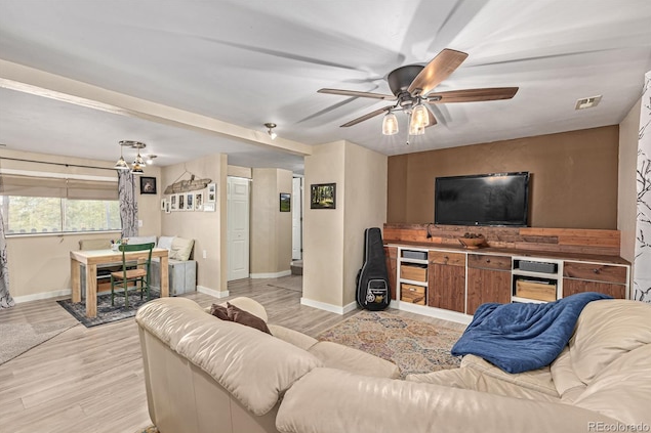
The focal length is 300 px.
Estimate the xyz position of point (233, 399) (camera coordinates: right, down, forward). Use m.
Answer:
(-0.35, 0.69, 1.11)

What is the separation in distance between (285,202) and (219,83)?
437 centimetres

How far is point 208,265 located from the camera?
4986mm

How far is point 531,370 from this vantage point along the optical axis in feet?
5.73

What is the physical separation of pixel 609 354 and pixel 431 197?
10.8 feet

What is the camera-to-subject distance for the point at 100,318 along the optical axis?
12.3 feet

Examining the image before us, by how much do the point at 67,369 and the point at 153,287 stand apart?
283 cm

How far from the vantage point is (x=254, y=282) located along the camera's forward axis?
5938 millimetres

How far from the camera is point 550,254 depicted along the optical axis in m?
3.32

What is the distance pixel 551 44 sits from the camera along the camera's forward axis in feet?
5.65

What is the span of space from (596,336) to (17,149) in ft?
23.0

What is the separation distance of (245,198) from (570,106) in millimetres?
5295

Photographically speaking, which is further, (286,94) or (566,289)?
(566,289)

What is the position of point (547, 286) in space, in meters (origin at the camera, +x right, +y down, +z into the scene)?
(2.42, 0.76, 3.21)

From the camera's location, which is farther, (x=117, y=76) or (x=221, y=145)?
(x=221, y=145)

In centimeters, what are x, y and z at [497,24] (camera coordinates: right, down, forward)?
(90, -101, 154)

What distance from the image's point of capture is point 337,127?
3.40 m

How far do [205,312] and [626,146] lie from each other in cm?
402

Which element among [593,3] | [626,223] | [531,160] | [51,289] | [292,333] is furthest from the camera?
[51,289]

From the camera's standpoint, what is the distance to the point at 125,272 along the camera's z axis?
4.19 meters

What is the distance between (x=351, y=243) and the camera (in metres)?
4.17

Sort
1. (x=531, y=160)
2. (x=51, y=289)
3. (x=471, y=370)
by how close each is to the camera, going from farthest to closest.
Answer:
(x=51, y=289)
(x=531, y=160)
(x=471, y=370)

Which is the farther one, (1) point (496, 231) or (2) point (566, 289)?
(1) point (496, 231)
